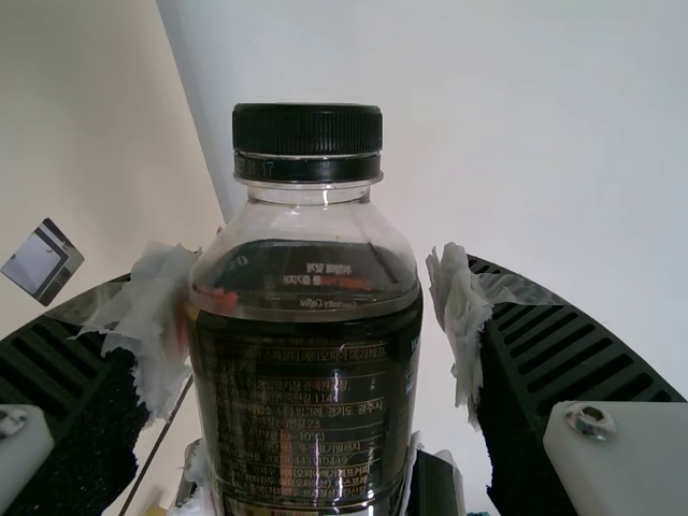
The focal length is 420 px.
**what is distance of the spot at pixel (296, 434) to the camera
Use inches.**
Approx. 3.6 in

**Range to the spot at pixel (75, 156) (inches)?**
Approx. 13.3 in

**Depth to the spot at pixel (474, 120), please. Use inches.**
Approx. 16.5 in

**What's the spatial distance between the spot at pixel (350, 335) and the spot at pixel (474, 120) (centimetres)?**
Approx. 38.5 cm

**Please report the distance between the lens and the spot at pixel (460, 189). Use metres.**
Approx. 0.491 m

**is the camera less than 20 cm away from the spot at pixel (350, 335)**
Yes

